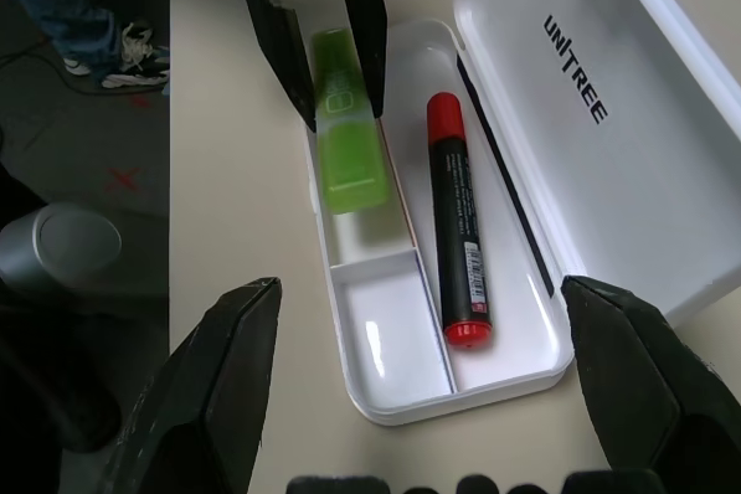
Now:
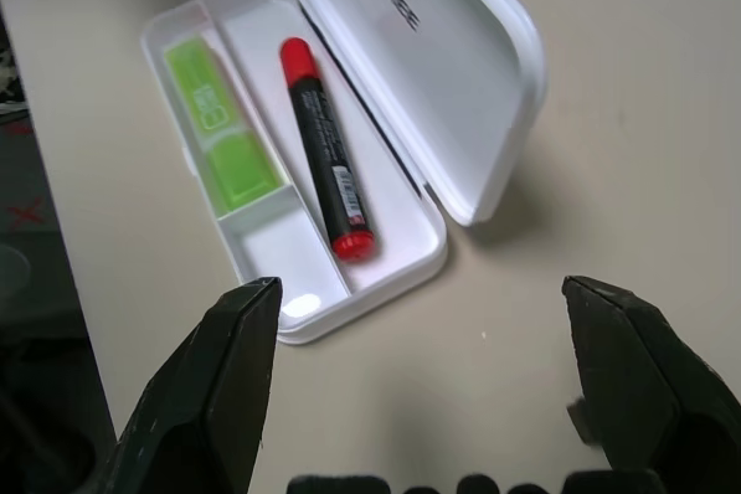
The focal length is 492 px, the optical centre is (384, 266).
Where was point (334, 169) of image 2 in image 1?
[465, 244]
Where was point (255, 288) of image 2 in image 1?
on the gripper
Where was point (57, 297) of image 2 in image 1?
[138, 279]
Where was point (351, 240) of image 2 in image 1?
[469, 328]
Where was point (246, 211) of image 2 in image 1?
[361, 265]
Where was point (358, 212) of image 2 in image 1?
[481, 299]
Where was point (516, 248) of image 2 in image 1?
hidden
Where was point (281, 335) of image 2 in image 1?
[368, 411]
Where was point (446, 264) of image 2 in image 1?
[563, 379]
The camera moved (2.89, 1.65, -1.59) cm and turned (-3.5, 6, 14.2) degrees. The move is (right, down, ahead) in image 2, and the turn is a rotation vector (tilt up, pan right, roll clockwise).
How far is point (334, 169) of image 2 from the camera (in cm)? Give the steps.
Match in image 1: (465, 244)
Lens distortion: small
Without the rotation = (465, 244) rotated by (3.5, -6, -14.2) degrees = (402, 202)
Disparity in x = 402 - 334 = 68 px
Pixels from centre = 402 - 384 = 18 px
Depth = (focal length * move right - pixels from centre * move ahead) / disparity = (492 * 2.89 - 18 * (-1.59)) / 68 = (1421.88 - (-28.62)) / 68 = 1450.5 / 68 = 21.3 cm
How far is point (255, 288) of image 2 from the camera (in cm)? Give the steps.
Match in image 1: it moves with the camera, so can't triangulate
Depth: about 11.4 cm
